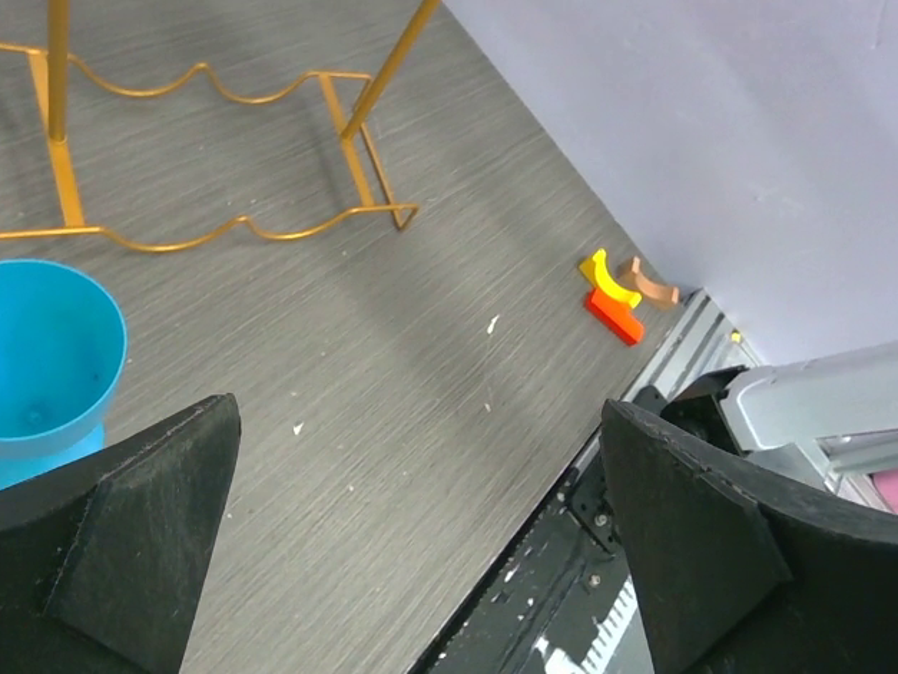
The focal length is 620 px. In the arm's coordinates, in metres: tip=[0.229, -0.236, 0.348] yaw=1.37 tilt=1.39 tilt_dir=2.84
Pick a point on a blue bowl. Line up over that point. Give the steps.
Blue bowl: pixel (12, 347)
Going straight down, the gripper lands at: (187, 569)
Gap right in the picture ≈ -0.122 m
Gap up in the picture ≈ 0.095 m
Picture right, in the arm's axes = (cos(yaw), sin(yaw)) = (cos(1.37), sin(1.37)) = (0.199, 0.980)
Picture up, in the arm's axes = (-sin(yaw), cos(yaw)) = (-0.980, 0.199)
Move = gap right * picture right + gap up * picture up = -0.122 * (0.199, 0.980) + 0.095 * (-0.980, 0.199) = (-0.117, -0.101) m
Goal = tip + move = (0.229, -0.236) + (-0.117, -0.101) = (0.112, -0.337) m
Distance to move = sqrt((-0.117)^2 + (-0.101)^2) = 0.155 m
Lined up before the move (within 0.02 m)? 0.155 >= 0.02, so no
